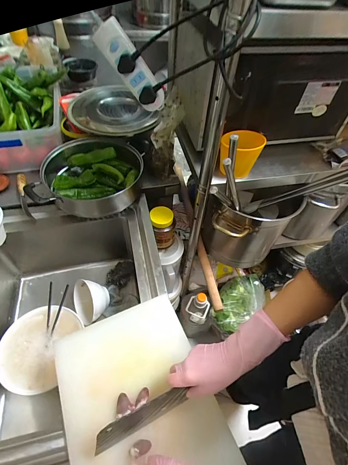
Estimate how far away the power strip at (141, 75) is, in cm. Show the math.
Edges: (100, 22), (159, 110)
True span ≈ 20.9 cm
Span in the image = √((159 - 100)² + (110 - 22)²) = 106 px
Focal length ≈ 250 px
Depth = focal length × true span / span in the image = 250 × 20.9 / 106 = 49.3 cm
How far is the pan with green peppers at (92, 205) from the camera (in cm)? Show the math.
Edges: (24, 187), (139, 187)
True span ≈ 36.2 cm
Span in the image = 139 - 24 = 115 px
Depth = focal length × true span / span in the image = 250 × 36.2 / 115 = 78.7 cm
